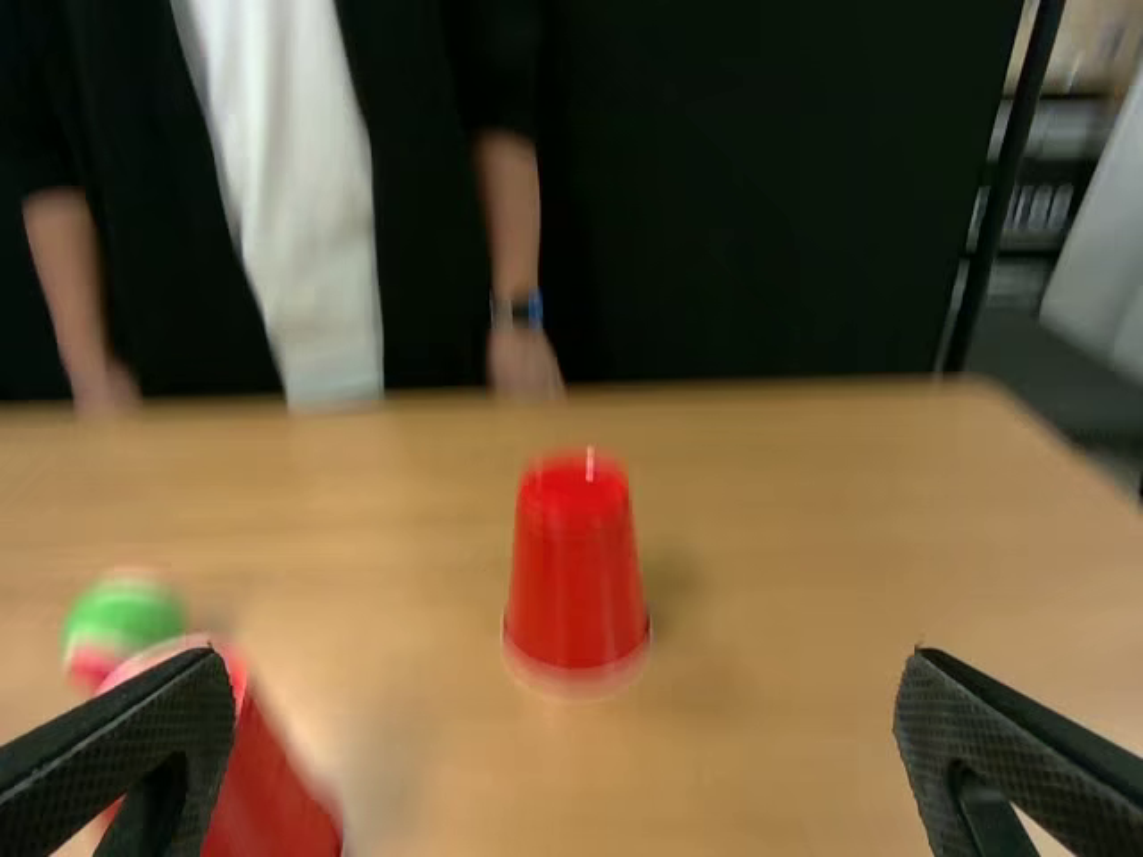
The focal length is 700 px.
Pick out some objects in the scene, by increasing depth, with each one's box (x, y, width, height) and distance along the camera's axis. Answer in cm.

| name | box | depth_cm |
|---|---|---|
| red plastic cup | [98, 636, 245, 221] | 28.0 |
| red plastic cup | [504, 450, 146, 237] | 39.6 |
| blue wristwatch | [489, 289, 54, 41] | 75.5 |
| black metal pole | [945, 0, 119, 373] | 96.8 |

